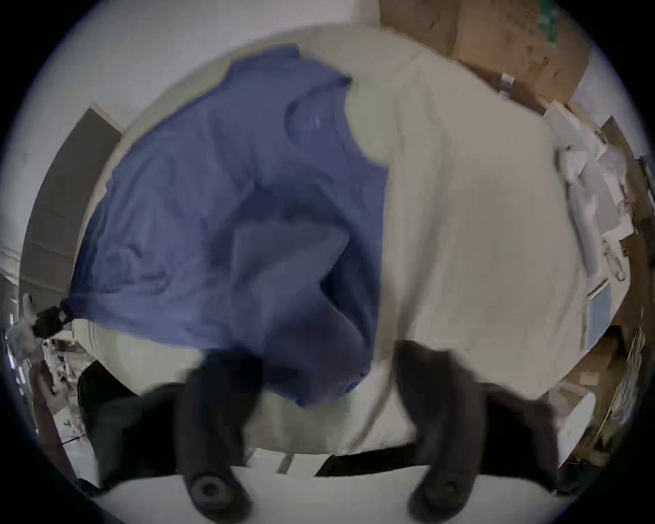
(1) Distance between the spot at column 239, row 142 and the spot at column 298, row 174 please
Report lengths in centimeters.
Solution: distance from the spot at column 239, row 142 to the spot at column 298, row 174 is roughly 9.1 cm
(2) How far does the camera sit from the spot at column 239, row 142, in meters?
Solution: The distance between the lens and the spot at column 239, row 142 is 0.168 m.
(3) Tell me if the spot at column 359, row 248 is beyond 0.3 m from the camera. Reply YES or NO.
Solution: NO
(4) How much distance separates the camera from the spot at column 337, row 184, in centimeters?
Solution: The spot at column 337, row 184 lies at roughly 14.4 cm from the camera.
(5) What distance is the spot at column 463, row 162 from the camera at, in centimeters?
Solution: Measured from the camera, the spot at column 463, row 162 is 13.7 cm away.
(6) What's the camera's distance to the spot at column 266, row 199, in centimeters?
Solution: Seen from the camera, the spot at column 266, row 199 lies at a depth of 15.6 cm.
